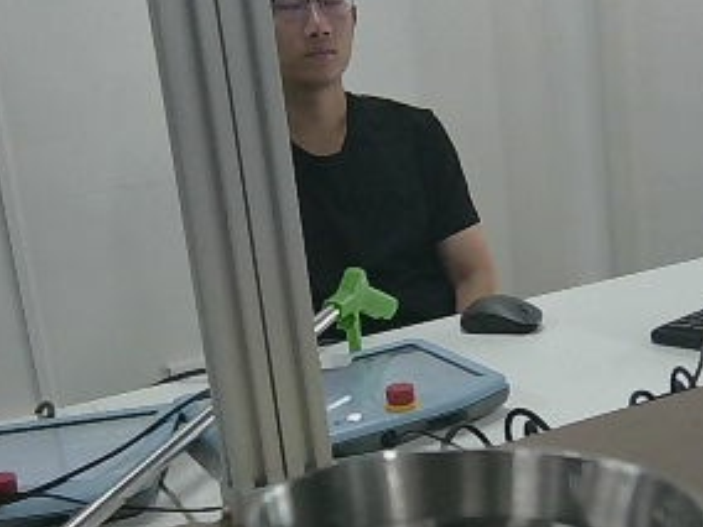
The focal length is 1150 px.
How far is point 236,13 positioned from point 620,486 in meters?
0.52

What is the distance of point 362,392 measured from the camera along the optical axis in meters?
1.15

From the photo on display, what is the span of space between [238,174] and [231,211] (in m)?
0.02

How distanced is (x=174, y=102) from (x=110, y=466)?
50.0 cm

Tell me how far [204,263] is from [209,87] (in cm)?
9.5

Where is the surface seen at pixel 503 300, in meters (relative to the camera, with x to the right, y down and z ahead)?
(0.194, 0.047, 1.459)

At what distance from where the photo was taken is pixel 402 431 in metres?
1.07

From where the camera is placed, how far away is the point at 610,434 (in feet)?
2.50

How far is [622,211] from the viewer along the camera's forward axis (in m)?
2.72

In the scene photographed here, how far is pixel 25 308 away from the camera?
2520 millimetres

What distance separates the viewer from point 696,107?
2.47 m

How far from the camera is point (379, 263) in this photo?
1832mm

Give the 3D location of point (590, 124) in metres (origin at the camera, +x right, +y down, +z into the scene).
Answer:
(0.571, -0.331, 2.751)

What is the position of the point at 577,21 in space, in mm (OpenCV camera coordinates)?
(533, -569, 2718)

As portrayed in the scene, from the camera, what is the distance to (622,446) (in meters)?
0.74

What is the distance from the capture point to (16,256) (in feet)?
8.19
